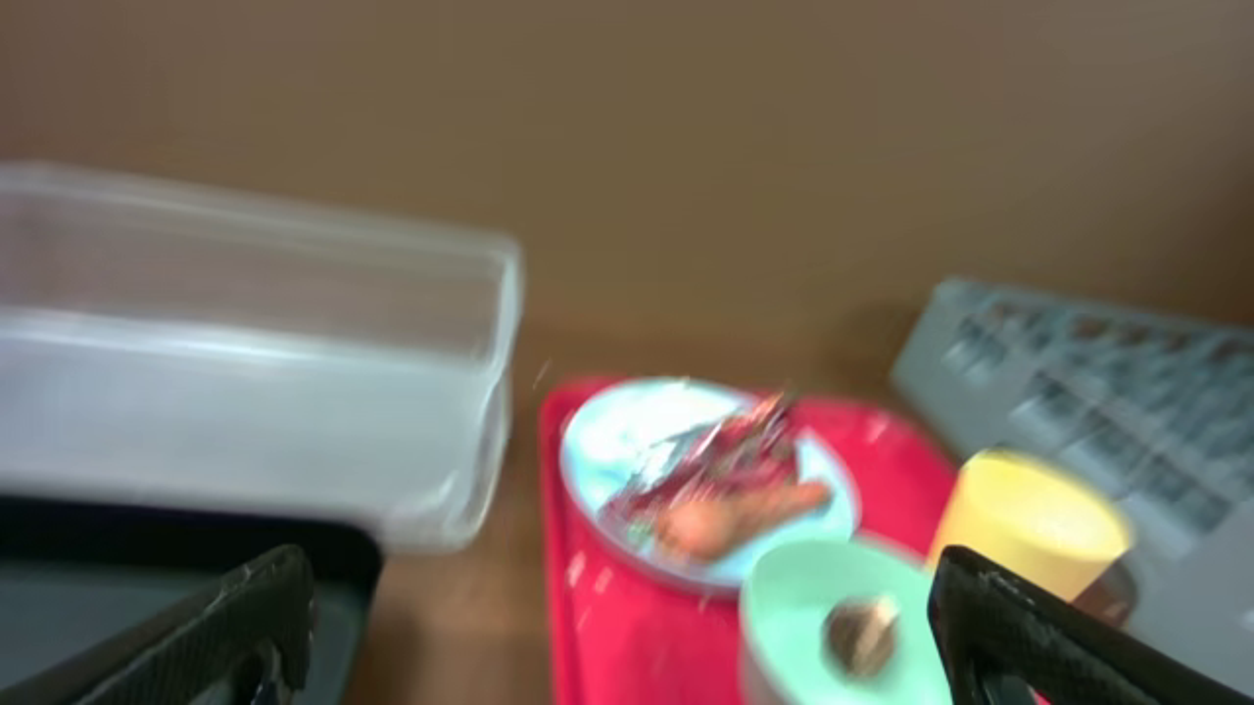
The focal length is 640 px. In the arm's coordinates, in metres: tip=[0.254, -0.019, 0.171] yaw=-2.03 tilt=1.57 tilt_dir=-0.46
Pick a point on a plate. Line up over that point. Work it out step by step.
Plate: at (647, 410)
Where the gripper would land: below the picture
Offset right in the picture ≈ 0.043 m
Offset up in the picture ≈ 0.299 m
Picture right, in the arm's axes = (cos(yaw), sin(yaw)) = (cos(-2.03), sin(-2.03)) = (-0.443, -0.896)
Picture up, in the arm's axes = (-sin(yaw), cos(yaw)) = (0.896, -0.443)
Move = offset right * picture right + offset up * picture up = 0.043 * (-0.443, -0.896) + 0.299 * (0.896, -0.443) = (0.249, -0.171) m
Target = tip + move = (0.254, -0.019) + (0.249, -0.171) = (0.503, -0.190) m
Distance to move = sqrt(0.249^2 + (-0.171)^2) = 0.302 m
Lined up to begin with (within 0.02 m)? 0.302 >= 0.02, so no
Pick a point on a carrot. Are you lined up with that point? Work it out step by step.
Carrot: at (702, 527)
Where the gripper would land: below the picture
Offset right in the picture ≈ 0.067 m
Offset up in the picture ≈ 0.179 m
Picture right, in the arm's axes = (cos(yaw), sin(yaw)) = (cos(-2.03), sin(-2.03)) = (-0.443, -0.896)
Picture up, in the arm's axes = (-sin(yaw), cos(yaw)) = (0.896, -0.443)
Move = offset right * picture right + offset up * picture up = 0.067 * (-0.443, -0.896) + 0.179 * (0.896, -0.443) = (0.131, -0.139) m
Target = tip + move = (0.254, -0.019) + (0.131, -0.139) = (0.385, -0.158) m
Distance to move = sqrt(0.131^2 + (-0.139)^2) = 0.191 m
Lined up (within 0.02 m)? 0.191 >= 0.02, so no
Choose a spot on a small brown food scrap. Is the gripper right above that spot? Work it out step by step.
Small brown food scrap: at (859, 627)
Where the gripper would land: below the picture
Offset right in the picture ≈ 0.139 m
Offset up in the picture ≈ 0.137 m
Picture right, in the arm's axes = (cos(yaw), sin(yaw)) = (cos(-2.03), sin(-2.03)) = (-0.443, -0.896)
Picture up, in the arm's axes = (-sin(yaw), cos(yaw)) = (0.896, -0.443)
Move = offset right * picture right + offset up * picture up = 0.139 * (-0.443, -0.896) + 0.137 * (0.896, -0.443) = (0.061, -0.185) m
Target = tip + move = (0.254, -0.019) + (0.061, -0.185) = (0.315, -0.204) m
Distance to move = sqrt(0.061^2 + (-0.185)^2) = 0.195 m
Lined up (within 0.02 m)? 0.195 >= 0.02, so no
